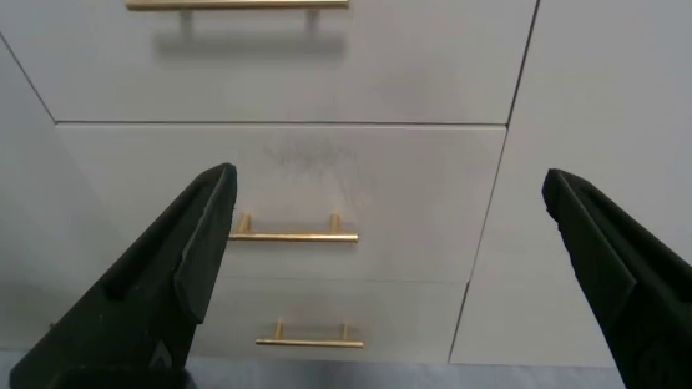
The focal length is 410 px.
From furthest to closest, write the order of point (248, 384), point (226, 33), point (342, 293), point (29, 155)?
1. point (248, 384)
2. point (342, 293)
3. point (29, 155)
4. point (226, 33)

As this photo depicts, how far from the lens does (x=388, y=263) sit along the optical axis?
0.464 metres

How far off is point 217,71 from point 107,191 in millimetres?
191

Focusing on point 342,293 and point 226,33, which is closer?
point 226,33

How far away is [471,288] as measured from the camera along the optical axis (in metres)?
0.493

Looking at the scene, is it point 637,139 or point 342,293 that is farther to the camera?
point 342,293

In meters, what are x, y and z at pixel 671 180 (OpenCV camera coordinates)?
(0.300, -0.013, 0.357)

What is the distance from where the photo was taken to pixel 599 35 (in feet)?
0.875

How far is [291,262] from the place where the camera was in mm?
470

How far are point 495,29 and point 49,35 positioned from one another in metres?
0.312

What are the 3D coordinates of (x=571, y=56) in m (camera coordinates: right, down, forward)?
(0.161, -0.098, 0.279)

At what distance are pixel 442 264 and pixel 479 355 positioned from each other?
25.7cm

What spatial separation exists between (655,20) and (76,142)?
45.8 centimetres

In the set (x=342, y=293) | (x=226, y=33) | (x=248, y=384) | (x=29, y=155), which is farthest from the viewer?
(x=248, y=384)

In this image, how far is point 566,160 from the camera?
1.137ft

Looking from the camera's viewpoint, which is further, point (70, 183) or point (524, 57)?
point (70, 183)

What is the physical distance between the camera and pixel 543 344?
1.965 ft

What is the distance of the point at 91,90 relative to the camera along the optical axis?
0.321 metres

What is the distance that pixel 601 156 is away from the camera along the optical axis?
1.123ft

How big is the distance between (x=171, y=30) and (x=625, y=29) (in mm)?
310

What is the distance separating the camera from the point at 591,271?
0.320ft

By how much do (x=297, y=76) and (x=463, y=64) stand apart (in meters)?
0.122

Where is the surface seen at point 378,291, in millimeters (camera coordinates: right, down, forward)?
(41, 121, 505)
